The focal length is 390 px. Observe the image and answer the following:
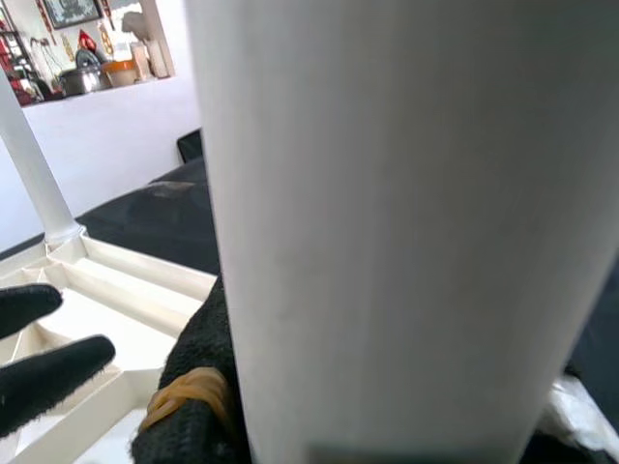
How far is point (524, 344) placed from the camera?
0.178 ft

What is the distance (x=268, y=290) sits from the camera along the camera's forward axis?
0.185 feet

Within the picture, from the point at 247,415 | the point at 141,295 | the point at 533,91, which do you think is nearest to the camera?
the point at 533,91

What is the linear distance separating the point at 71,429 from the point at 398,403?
11.36 inches

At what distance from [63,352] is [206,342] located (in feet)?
0.613

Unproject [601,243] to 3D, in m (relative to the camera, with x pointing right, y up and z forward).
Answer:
(0.038, -0.002, 0.052)

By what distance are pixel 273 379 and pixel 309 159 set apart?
1.41 inches

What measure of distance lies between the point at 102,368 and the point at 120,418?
7.3cm

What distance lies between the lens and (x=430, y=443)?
2.43 inches

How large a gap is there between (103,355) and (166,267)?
0.178m

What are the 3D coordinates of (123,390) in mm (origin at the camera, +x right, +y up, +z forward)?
(-135, -118, 285)

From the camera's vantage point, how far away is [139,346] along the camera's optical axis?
327mm

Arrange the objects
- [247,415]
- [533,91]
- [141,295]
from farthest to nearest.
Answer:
[141,295] > [247,415] > [533,91]

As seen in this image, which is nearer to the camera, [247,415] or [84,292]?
[247,415]

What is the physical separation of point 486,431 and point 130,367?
0.301m

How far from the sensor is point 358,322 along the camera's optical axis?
0.053 meters

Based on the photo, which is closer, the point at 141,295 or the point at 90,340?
the point at 90,340

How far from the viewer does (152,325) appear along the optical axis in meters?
0.356

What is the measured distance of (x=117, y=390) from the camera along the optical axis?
11.22 inches

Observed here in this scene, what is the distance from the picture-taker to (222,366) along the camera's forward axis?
2.81 inches

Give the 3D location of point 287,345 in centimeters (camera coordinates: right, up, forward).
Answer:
(-0.3, -1.7, 5.8)

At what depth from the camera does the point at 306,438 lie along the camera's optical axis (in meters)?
0.065

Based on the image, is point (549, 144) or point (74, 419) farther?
point (74, 419)
